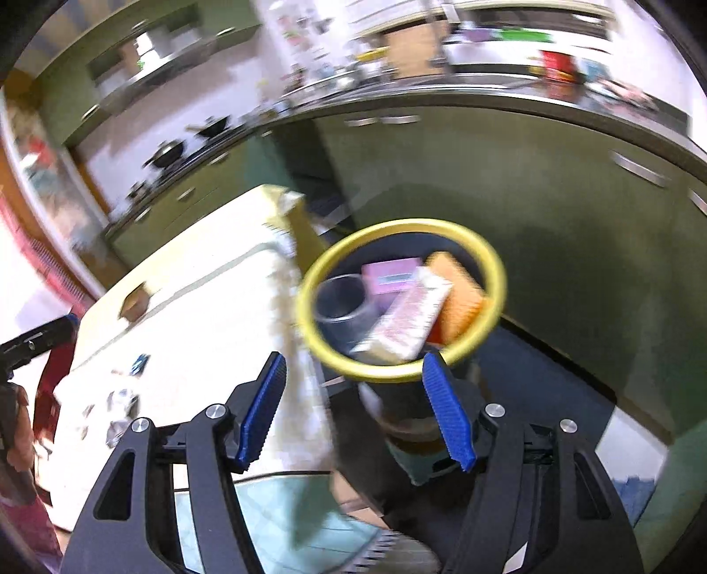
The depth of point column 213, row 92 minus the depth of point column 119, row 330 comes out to 125.4 cm.
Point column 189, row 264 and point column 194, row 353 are 23.0 cm apart.
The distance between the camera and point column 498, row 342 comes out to 89.1 cm.
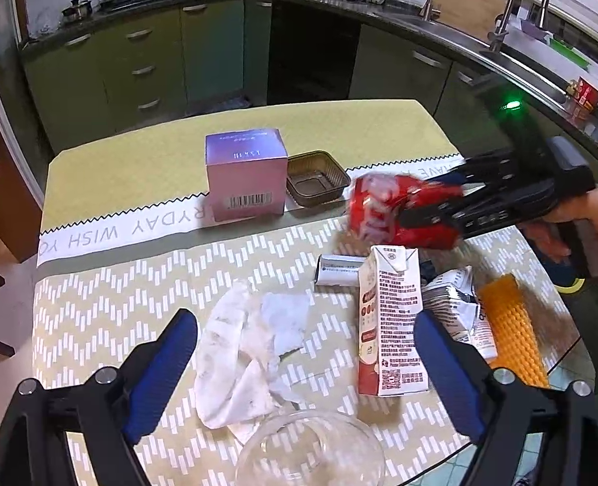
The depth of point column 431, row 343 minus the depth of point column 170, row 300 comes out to -16.7 cm.
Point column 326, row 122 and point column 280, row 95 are 132.4 cm apart.
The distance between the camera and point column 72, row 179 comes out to 33.7 cm.
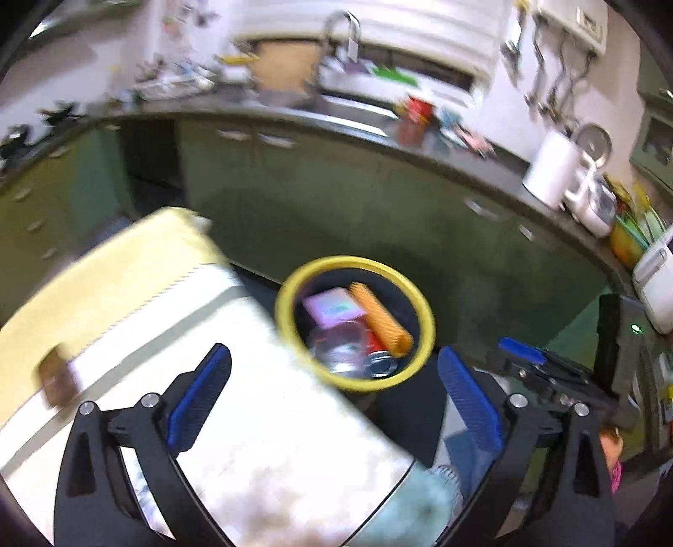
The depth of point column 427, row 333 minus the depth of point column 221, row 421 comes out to 17.2 cm.
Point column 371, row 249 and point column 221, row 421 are 73.2 cm apart.
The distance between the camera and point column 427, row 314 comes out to 39.8 cm.
